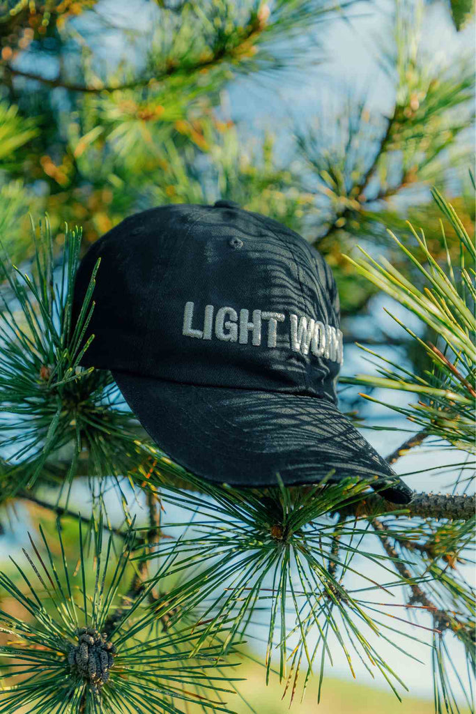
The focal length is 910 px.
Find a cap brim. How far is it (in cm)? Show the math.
Location: (256, 435)
Edge pixels: (127, 403), (410, 491)
Size in the image = √((410 - 127)² + (491 - 403)²) = 296 px
Physical size ≈ 16.8 cm
Depth = focal length · physical size / size in the image = 910 · 16.8 / 296 = 51.6 cm
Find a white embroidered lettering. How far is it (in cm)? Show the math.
Location: (244, 325)
Edge pixels: (183, 317), (342, 341)
Size in the image = √((342 - 183)² + (341 - 317)²) = 161 px
Physical size ≈ 9.7 cm
Depth = focal length · physical size / size in the image = 910 · 9.7 / 161 = 54.8 cm
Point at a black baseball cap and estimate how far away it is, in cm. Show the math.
Location: (228, 346)
Edge pixels: (122, 224), (393, 500)
Size in the image = √((393 - 122)² + (500 - 224)²) = 387 px
Physical size ≈ 23.5 cm
Depth = focal length · physical size / size in the image = 910 · 23.5 / 387 = 55.3 cm
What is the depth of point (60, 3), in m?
0.75
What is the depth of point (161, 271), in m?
0.56
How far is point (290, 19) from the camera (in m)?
0.76
